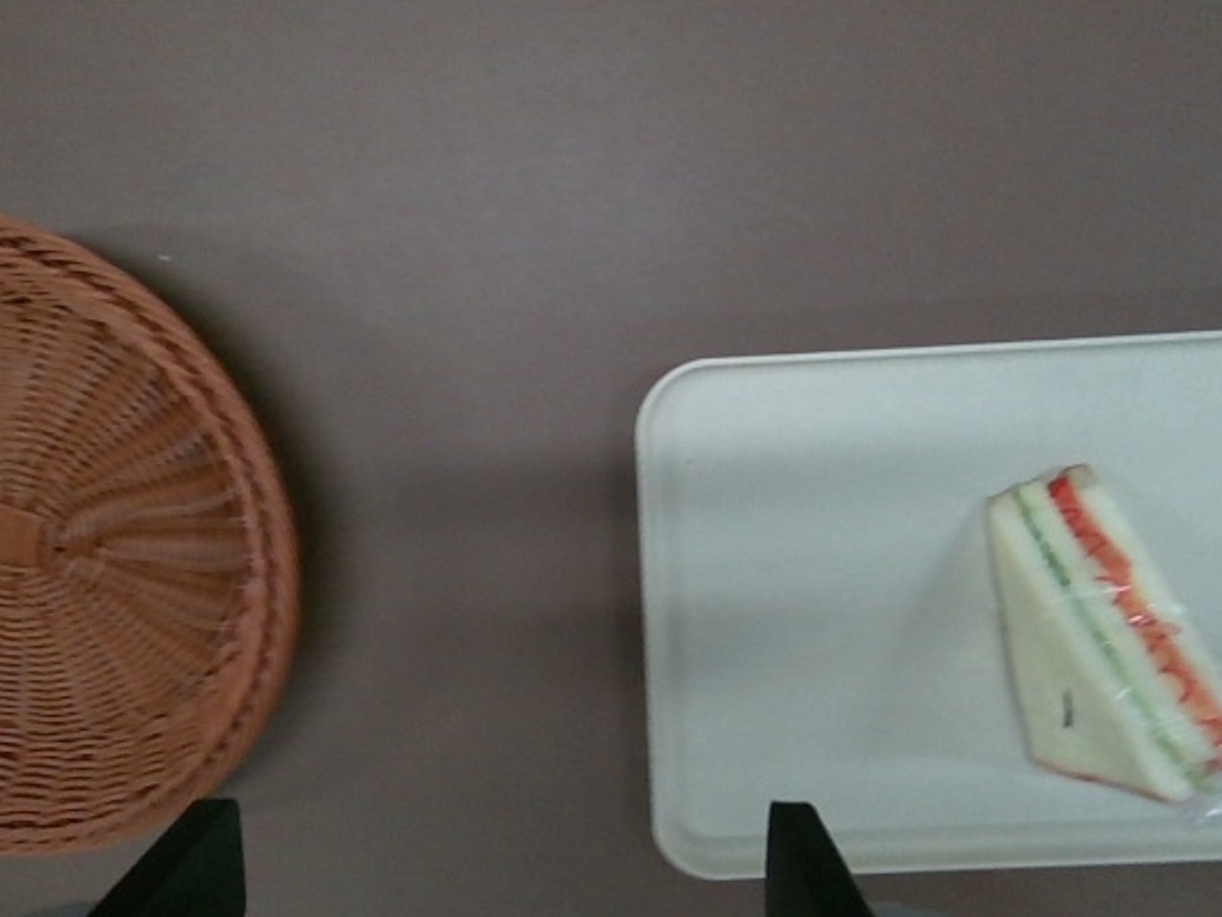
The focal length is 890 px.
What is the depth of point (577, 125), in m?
0.386
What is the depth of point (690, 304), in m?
0.402
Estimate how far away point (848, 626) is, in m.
0.433
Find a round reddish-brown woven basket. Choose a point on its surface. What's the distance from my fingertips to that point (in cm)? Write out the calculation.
Where the fingertips would meet: at (512, 812), depth ≈ 16.3 cm
Round reddish-brown woven basket: at (70, 543), depth ≈ 42.5 cm
Forward = object depth - fingertip depth = 42.5 - 16.3 = 26.2 cm
Right of the fingertips ≈ -23.2 cm
Down from the fingertips ≈ -4.4 cm
Distance = √(forward² + right² + down²) = √(26.2² + (-23.2)² + (-4.4)²) = 35.3 cm
